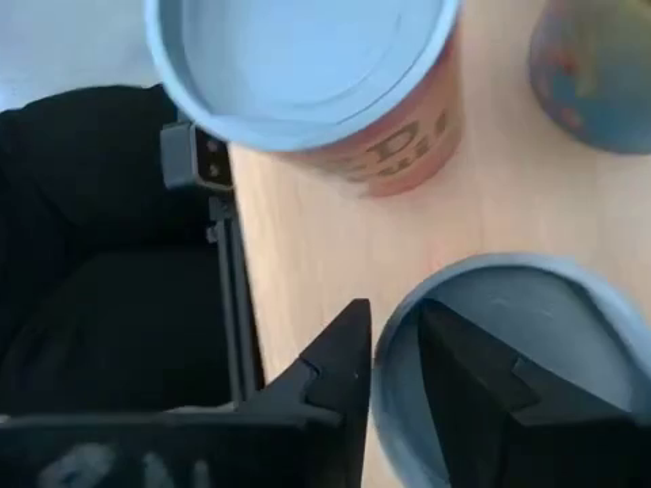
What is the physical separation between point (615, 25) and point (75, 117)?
1.887 feet

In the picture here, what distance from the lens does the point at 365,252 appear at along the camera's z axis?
0.163m

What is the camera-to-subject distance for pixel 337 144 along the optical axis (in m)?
0.082

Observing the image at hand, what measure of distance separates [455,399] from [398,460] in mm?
39

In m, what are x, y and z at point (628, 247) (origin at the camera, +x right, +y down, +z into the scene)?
(0.099, 0.001, 0.136)

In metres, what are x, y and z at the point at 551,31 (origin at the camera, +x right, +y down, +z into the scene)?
(0.061, -0.057, 0.114)

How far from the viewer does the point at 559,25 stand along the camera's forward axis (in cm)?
10.6

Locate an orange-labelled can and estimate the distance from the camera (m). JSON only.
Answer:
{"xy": [297, 61], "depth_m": 0.088}

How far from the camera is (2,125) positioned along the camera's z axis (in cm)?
53.1

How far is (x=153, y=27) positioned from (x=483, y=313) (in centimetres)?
9.6

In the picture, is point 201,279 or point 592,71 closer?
point 592,71

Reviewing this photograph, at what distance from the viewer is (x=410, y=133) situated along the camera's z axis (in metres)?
0.097

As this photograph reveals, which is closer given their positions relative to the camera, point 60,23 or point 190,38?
point 190,38

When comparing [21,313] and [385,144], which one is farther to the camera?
[21,313]

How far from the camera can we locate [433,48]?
75 mm

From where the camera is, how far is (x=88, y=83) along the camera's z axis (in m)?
1.306

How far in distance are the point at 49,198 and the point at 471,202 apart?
50.2cm

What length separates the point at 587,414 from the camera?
0.053 m
